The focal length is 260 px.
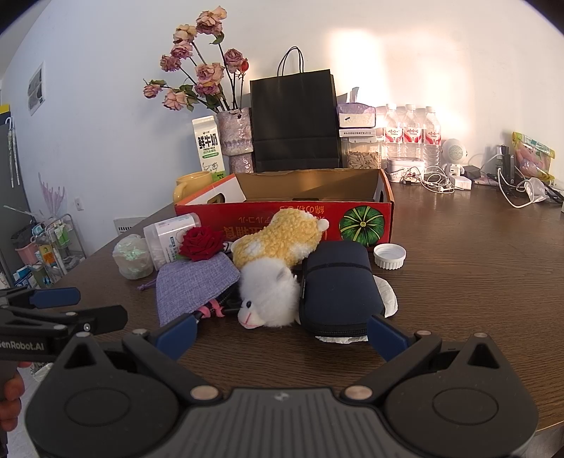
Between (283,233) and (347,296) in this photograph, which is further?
(283,233)

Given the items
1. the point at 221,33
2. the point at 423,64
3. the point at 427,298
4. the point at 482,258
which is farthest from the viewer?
the point at 423,64

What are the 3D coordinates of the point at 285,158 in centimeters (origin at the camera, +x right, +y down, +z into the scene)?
(0.8, -28.0, 73.8)

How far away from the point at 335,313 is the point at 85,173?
162.2 centimetres

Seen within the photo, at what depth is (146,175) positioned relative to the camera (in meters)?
1.04

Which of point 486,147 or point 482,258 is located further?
point 486,147

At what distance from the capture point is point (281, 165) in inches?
29.58

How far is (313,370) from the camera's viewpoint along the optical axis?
0.19 meters

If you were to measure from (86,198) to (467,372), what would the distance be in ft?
5.82

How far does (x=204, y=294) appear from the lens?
0.811 feet

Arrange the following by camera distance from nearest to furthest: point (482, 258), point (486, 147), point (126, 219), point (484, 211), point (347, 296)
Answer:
point (347, 296) < point (482, 258) < point (484, 211) < point (486, 147) < point (126, 219)

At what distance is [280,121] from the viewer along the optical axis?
0.69m

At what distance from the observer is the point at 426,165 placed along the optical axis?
0.68 metres

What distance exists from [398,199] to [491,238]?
233 mm

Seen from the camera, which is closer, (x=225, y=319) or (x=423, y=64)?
(x=225, y=319)

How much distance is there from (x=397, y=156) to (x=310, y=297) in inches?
26.10

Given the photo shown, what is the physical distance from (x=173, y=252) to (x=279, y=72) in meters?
0.69

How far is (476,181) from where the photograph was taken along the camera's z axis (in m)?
0.62

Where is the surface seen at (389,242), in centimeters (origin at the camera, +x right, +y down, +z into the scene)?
(14.1, -1.5, 32.7)

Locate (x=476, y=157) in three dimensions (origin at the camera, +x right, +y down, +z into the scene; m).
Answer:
(0.631, -0.315, 0.637)

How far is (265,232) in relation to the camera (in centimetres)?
27.3

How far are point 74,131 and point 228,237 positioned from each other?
148.3cm

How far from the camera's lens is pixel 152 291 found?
0.31 m
